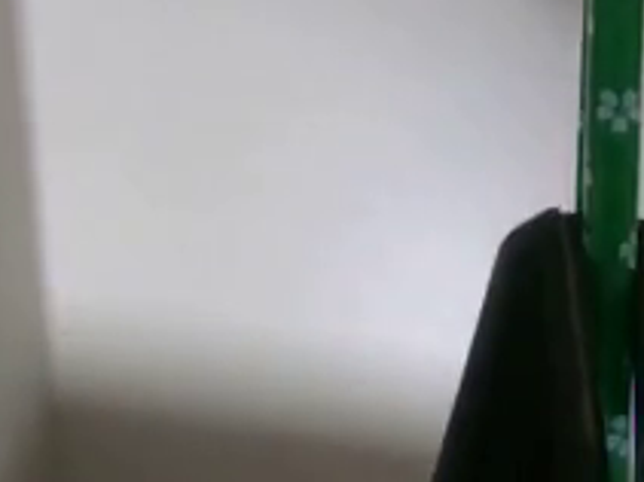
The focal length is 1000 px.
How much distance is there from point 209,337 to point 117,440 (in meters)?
0.040

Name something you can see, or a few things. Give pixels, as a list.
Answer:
- slim chopstick [621,7]

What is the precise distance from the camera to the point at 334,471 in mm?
240

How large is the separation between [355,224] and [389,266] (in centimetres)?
1.2

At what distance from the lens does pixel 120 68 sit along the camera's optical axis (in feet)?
0.655

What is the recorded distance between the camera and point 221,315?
8.82 inches

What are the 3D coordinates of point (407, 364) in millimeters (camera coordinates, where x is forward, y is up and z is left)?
(219, -27, -19)

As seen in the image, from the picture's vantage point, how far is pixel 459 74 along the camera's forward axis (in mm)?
184

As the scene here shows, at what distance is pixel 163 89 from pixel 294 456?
0.300 ft

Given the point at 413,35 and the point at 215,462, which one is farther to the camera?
the point at 215,462

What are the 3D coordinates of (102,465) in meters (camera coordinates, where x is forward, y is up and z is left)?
(0.252, -0.054, 0.051)

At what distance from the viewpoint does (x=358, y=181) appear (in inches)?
7.88

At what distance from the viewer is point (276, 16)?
0.187 meters

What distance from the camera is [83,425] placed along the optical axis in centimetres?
24.7

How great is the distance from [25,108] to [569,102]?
10.3cm

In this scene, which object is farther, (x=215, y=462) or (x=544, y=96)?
(x=215, y=462)

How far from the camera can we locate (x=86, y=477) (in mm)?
255
